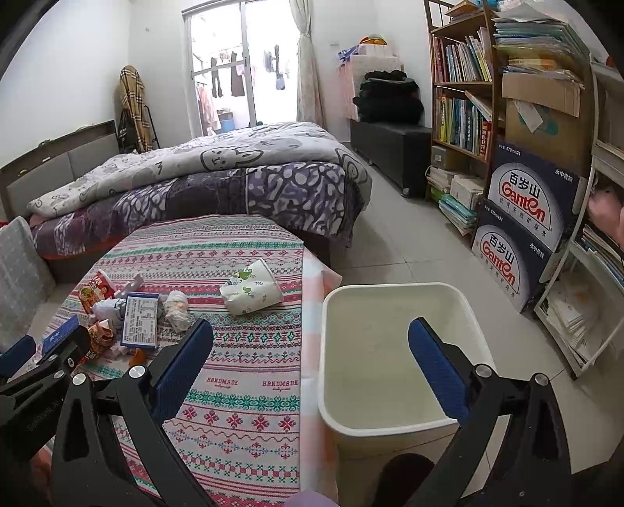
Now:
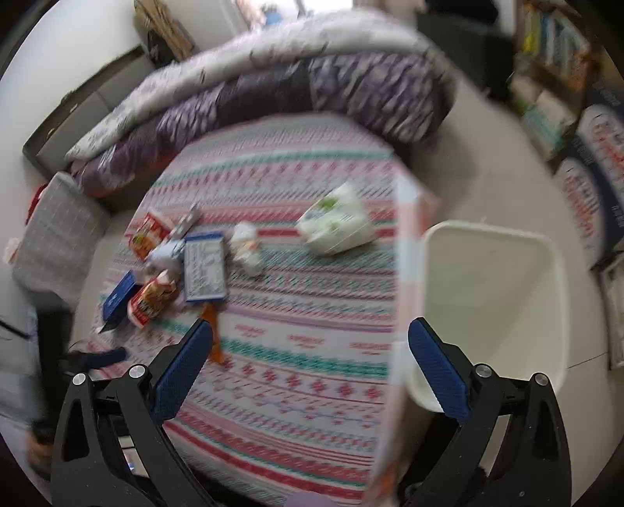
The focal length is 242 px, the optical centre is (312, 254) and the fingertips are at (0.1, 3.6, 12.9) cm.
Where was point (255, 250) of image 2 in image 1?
[184, 311]
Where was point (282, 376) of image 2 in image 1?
[201, 413]
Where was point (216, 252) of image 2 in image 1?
[151, 308]
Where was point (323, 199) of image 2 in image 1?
[241, 272]
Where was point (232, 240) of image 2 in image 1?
[166, 301]
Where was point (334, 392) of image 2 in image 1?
[250, 425]
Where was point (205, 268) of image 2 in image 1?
[141, 320]
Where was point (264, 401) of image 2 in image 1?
[184, 436]
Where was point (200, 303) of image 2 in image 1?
[133, 348]
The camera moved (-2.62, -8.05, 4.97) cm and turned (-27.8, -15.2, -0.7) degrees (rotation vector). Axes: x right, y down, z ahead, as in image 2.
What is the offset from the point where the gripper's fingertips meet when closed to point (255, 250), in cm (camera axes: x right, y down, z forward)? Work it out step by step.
Same point in image 1: (184, 311)
Lens distortion: too large to triangulate
Estimated depth ~ 30.7 cm
Right of the camera ~ -7.4 cm
Down from the camera ~ -0.5 cm
Offset = (right, down, depth) - fingertips = (-7.4, -0.5, 30.7) - (0.1, 3.6, 12.9) = (-7.5, -4.1, 17.8) cm
Is that point where the fingertips would close? no
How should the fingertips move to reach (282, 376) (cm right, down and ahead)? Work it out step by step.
Same point in image 1: (201, 413)
Lens distortion: too large to triangulate
Estimated depth ~ 24.1 cm
Right of the camera ~ -3.3 cm
Down from the camera ~ 13.5 cm
Offset = (right, down, depth) - fingertips = (-3.3, 13.5, 24.1) - (0.1, 3.6, 12.9) = (-3.4, 9.9, 11.2) cm
Is that point where the fingertips would close? no
